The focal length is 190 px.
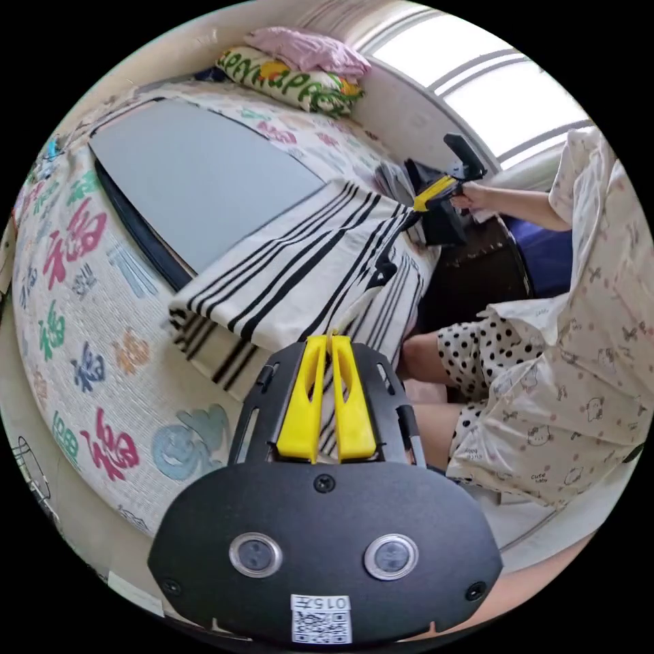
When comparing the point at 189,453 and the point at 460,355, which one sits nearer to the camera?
the point at 189,453

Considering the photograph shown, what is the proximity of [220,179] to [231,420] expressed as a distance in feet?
1.387

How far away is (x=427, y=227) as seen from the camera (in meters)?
0.537

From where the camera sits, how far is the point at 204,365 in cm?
22.1

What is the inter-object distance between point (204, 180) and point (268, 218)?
0.534ft

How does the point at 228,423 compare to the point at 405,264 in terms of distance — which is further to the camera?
the point at 405,264

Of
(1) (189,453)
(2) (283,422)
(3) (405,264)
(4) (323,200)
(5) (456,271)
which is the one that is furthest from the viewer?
(5) (456,271)

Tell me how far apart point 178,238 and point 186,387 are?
8.70 inches

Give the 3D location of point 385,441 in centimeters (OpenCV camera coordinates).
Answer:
(2.0, 4.0, 6.2)

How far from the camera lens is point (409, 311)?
16.92 inches

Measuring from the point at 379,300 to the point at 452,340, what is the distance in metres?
0.235

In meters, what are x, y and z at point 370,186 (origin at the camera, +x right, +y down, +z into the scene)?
(0.142, -0.506, 0.540)

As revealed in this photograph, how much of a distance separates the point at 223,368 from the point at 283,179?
0.397 m

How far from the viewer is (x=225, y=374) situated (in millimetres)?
233

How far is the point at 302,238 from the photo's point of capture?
308mm

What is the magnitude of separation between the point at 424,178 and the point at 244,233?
621mm

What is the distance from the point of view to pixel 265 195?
0.996ft

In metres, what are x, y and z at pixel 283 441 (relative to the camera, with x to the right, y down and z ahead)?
(-0.017, 0.040, 0.062)

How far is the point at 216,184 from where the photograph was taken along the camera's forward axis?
0.256 meters

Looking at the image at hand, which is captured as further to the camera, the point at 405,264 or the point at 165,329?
the point at 405,264

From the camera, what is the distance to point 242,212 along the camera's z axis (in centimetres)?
27.5

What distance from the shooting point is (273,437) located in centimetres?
6.3

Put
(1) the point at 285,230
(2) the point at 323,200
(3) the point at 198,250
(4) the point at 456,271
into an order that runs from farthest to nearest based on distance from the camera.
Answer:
1. (4) the point at 456,271
2. (2) the point at 323,200
3. (1) the point at 285,230
4. (3) the point at 198,250
